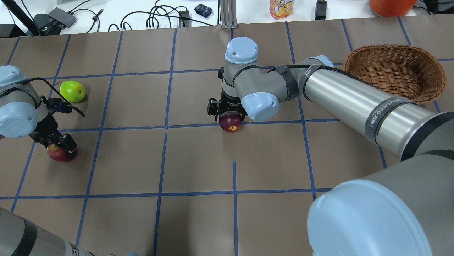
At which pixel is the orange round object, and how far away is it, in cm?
(385, 8), 109.9 cm
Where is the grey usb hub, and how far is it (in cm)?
(66, 19), 122.6 cm
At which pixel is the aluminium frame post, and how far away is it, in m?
(228, 8), 0.977 m
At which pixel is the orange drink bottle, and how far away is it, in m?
(278, 9), 1.149 m
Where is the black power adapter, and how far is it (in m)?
(321, 6), 1.166 m
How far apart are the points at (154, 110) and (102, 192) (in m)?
0.329
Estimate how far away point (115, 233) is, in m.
0.753
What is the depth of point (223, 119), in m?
0.823
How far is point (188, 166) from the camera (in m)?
0.830
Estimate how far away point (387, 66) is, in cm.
92.9
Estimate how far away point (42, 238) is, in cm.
36.5
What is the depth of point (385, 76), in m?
0.908
